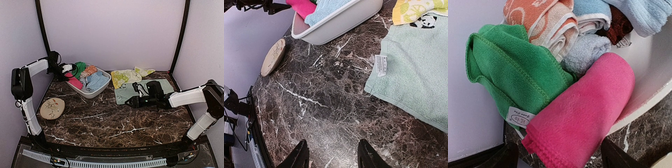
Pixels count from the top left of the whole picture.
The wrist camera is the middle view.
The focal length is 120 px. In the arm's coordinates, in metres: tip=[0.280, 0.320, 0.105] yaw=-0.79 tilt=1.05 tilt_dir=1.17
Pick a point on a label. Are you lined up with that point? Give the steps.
Label: at (381, 64)
Where the gripper would land if it went straight down: (367, 142)
Offset right in the picture ≈ 0.044 m
Offset up in the picture ≈ 0.104 m
Picture right, in the arm's axes = (cos(yaw), sin(yaw)) = (cos(-0.79), sin(-0.79)) = (0.704, -0.710)
Picture up, in the arm's axes = (-sin(yaw), cos(yaw)) = (0.710, 0.704)
Move = offset right · picture right + offset up · picture up = 0.044 · (0.704, -0.710) + 0.104 · (0.710, 0.704) = (0.105, 0.042) m
New position = tip + move = (0.280, 0.320) + (0.105, 0.042) = (0.385, 0.362) m
Distance to move = √(0.105² + 0.042²) = 0.113 m
Lined up (within 0.02 m)? 0.113 ≥ 0.02, so no
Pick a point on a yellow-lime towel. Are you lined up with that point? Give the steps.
Yellow-lime towel: at (420, 8)
Where the gripper would land if it went straight down: (367, 142)
Offset right in the picture ≈ 0.159 m
Offset up in the picture ≈ 0.202 m
Picture right, in the arm's axes = (cos(yaw), sin(yaw)) = (cos(-0.79), sin(-0.79)) = (0.704, -0.710)
Picture up, in the arm's axes = (-sin(yaw), cos(yaw)) = (0.710, 0.704)
Move = offset right · picture right + offset up · picture up = 0.159 · (0.704, -0.710) + 0.202 · (0.710, 0.704) = (0.255, 0.029) m
New position = tip + move = (0.280, 0.320) + (0.255, 0.029) = (0.535, 0.349) m
Distance to move = √(0.255² + 0.029²) = 0.257 m
Lined up (within 0.02 m)? 0.257 ≥ 0.02, so no
